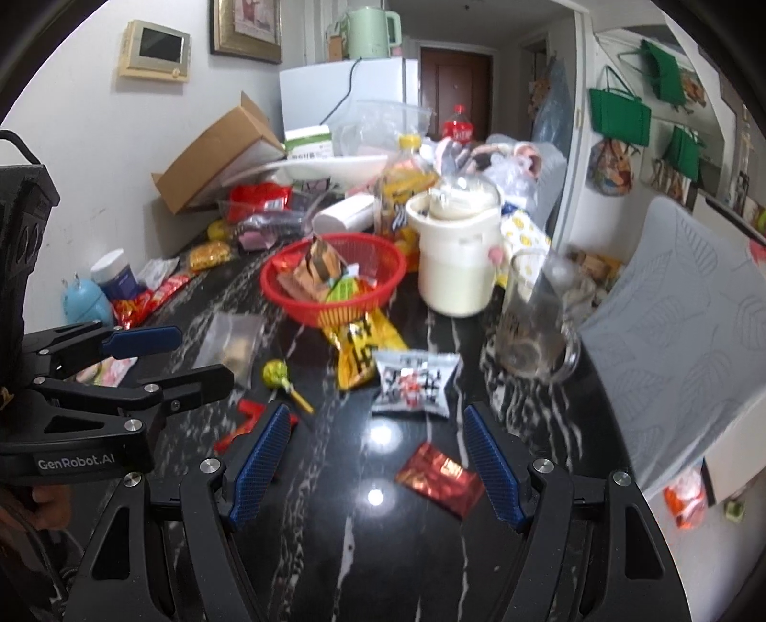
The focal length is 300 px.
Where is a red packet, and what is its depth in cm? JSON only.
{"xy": [434, 476], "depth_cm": 20.2}
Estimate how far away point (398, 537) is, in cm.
17.4
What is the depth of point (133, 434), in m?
0.067
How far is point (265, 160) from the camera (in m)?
0.554
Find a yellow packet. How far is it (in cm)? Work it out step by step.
Pixel: (371, 333)
Endpoints: (338, 358), (399, 335)
Size in the image = √((399 - 338)² + (358 - 335)²) = 65 px
Actual size ≈ 6.5 cm
Distance from the camera = focal length · actual size / size in the image = 300 · 6.5 / 65 = 30.0 cm
